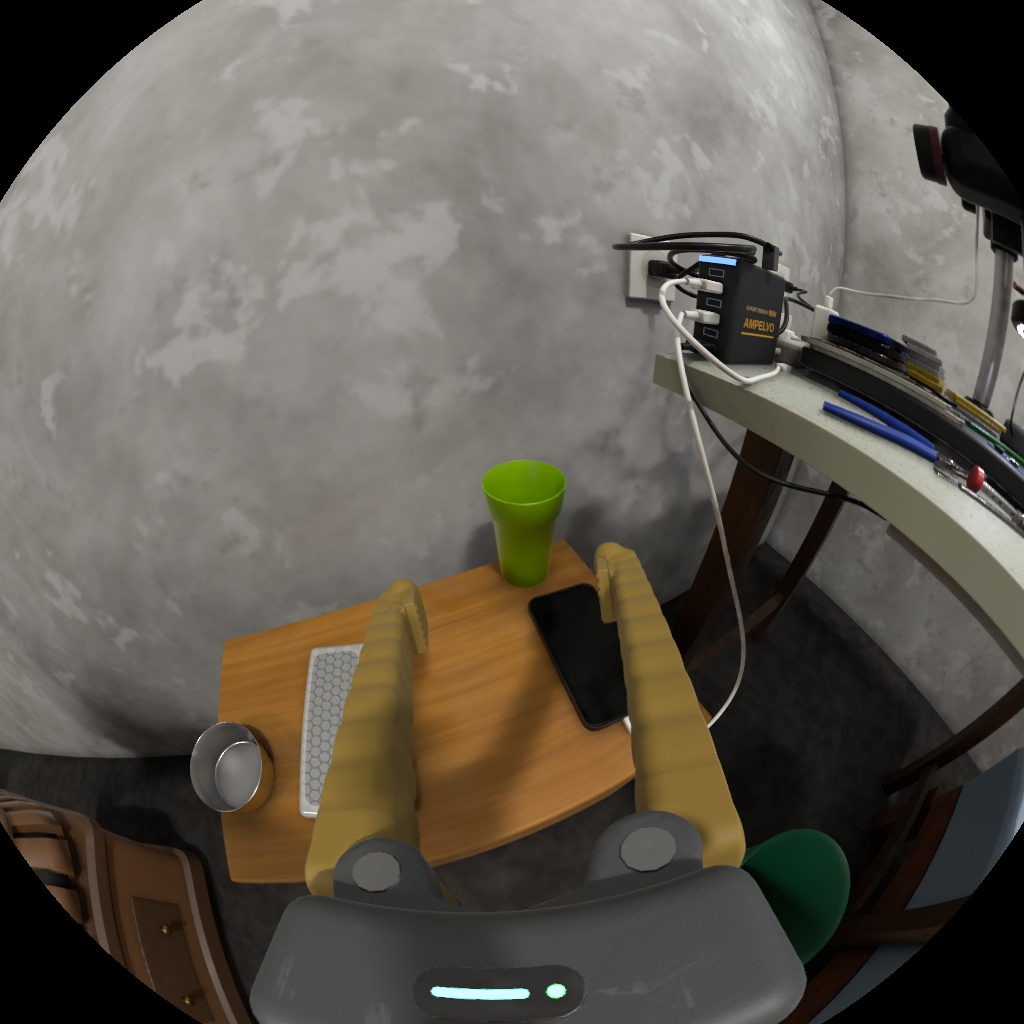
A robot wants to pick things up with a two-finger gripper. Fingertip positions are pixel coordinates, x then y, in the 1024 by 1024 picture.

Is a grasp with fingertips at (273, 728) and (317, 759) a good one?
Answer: No

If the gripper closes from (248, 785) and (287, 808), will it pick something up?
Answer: Yes

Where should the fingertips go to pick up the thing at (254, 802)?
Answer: [[255, 825], [279, 749]]

